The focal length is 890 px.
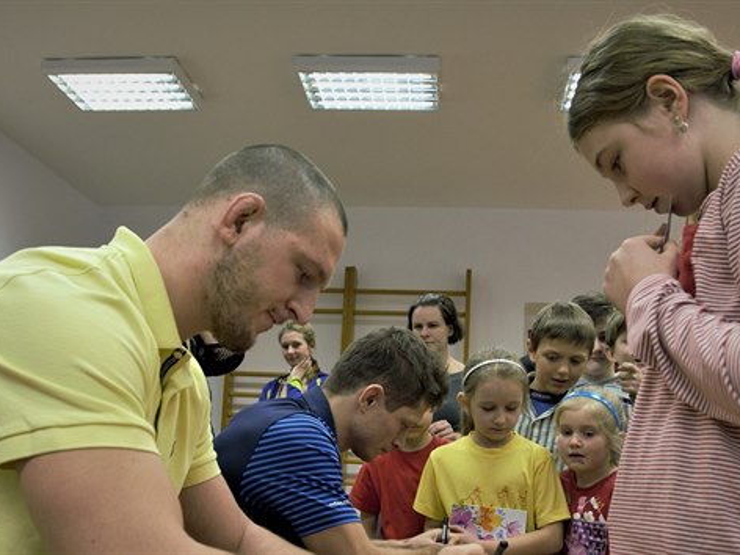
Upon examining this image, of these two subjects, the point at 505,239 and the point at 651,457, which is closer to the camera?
the point at 651,457

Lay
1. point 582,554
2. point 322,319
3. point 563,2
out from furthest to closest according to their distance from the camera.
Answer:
point 322,319, point 563,2, point 582,554

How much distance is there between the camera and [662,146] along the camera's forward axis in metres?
1.10

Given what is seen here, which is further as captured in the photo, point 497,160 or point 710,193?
point 497,160

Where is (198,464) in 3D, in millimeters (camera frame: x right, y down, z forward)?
(-256, 280, 1339)

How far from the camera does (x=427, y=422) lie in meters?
2.88

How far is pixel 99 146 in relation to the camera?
6439 mm

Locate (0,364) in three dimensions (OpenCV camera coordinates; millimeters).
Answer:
(-364, 86, 894)

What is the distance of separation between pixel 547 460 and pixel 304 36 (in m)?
2.83

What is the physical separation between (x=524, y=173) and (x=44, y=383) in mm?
5773

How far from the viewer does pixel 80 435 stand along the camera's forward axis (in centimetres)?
87

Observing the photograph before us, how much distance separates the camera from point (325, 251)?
49.7 inches

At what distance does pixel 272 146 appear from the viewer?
52.9 inches

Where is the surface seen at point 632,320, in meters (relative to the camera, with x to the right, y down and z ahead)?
(0.30, 0.05, 1.01)

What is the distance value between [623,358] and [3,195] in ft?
15.9

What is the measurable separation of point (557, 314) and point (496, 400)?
0.47 meters

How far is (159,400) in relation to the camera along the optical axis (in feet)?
3.58

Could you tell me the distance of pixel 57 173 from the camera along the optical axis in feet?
23.1

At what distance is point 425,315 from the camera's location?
387 centimetres

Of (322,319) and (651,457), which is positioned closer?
(651,457)

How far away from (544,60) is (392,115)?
46.4 inches

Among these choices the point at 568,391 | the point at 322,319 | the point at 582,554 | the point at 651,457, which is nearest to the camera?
the point at 651,457

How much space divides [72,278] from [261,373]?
250 inches
